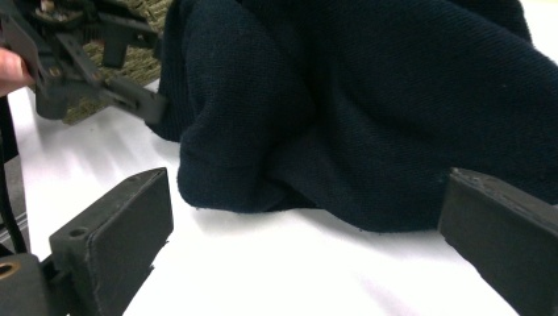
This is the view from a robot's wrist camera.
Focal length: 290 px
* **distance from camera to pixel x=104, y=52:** 0.255 m
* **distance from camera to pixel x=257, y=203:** 0.179 m
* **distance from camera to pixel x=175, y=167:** 0.242 m
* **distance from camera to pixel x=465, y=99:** 0.130 m
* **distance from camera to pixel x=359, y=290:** 0.151 m
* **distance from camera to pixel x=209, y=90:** 0.143 m
